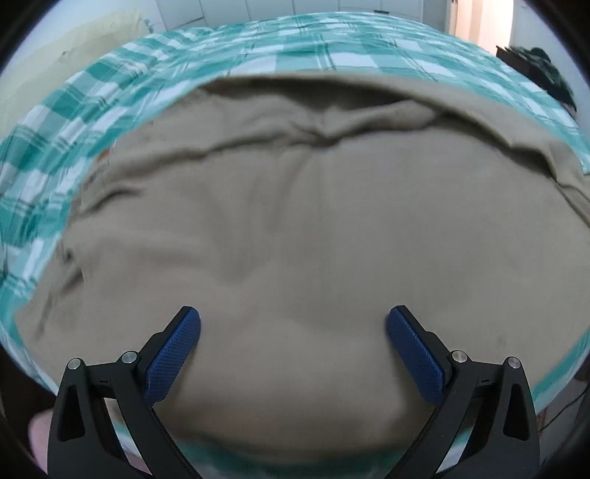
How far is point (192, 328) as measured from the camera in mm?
97

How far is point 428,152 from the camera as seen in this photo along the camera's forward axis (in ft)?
0.49

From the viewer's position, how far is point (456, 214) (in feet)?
0.40

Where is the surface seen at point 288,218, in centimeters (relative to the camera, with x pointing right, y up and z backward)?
(-0.2, 1.5, -13.3)

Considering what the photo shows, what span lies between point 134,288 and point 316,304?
0.11 meters

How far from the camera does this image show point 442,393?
0.175 feet

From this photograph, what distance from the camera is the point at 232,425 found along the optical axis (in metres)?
0.08

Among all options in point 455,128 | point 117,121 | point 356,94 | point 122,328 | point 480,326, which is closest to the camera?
point 480,326

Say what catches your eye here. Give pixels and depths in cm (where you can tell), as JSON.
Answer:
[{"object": "tan pants", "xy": [295, 221], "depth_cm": 13.2}, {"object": "cream pillow", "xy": [55, 62]}]

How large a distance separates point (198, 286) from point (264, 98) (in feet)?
0.76

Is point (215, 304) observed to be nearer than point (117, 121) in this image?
Yes

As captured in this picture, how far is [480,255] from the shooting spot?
10.3 centimetres

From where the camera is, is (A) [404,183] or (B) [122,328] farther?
(A) [404,183]

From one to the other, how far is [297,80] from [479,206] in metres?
0.24

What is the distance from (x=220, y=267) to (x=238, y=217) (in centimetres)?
3.5

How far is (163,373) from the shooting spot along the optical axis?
67mm

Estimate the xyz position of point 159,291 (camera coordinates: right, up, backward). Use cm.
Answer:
(-7.5, -2.7, -11.1)

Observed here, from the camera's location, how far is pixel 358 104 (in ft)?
0.65
